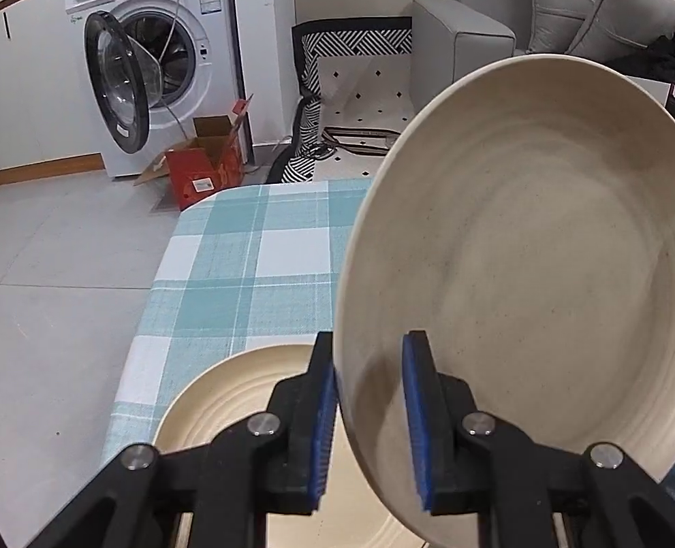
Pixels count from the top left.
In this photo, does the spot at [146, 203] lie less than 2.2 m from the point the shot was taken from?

Yes.

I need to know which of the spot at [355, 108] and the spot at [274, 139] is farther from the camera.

The spot at [355, 108].

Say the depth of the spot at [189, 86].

1.26 m.

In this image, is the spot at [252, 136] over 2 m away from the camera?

No.

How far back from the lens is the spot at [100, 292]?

1.07 m.

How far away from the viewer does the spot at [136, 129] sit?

1.07 m.

